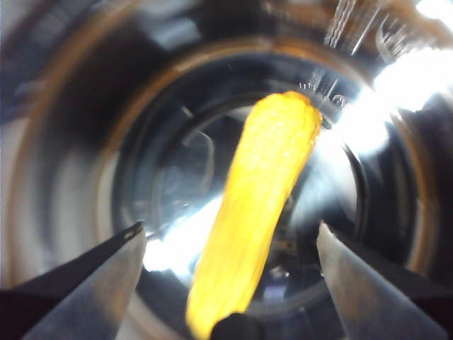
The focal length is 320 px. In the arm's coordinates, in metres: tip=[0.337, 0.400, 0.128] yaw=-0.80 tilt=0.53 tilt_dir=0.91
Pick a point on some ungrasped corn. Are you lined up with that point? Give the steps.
Ungrasped corn: pixel (257, 205)
Where the gripper would land: (234, 229)
Offset right in the image: about 0.010 m
Offset up in the image: about 0.011 m
Image right, in the arm's axes = (cos(yaw), sin(yaw)) = (cos(-0.80), sin(-0.80)) = (0.697, -0.717)
Image up, in the arm's axes = (-sin(yaw), cos(yaw)) = (0.717, 0.697)
Move = offset right * image right + offset up * image up = 0.010 * (0.697, -0.717) + 0.011 * (0.717, 0.697) = (0.015, 0.000) m
Target = tip + move = (0.337, 0.400) + (0.015, 0.000) = (0.352, 0.400) m
Distance to move = sqrt(0.015^2 + 0.000^2) = 0.015 m
Lined up (within 0.02 m)? 0.015 < 0.02, so yes
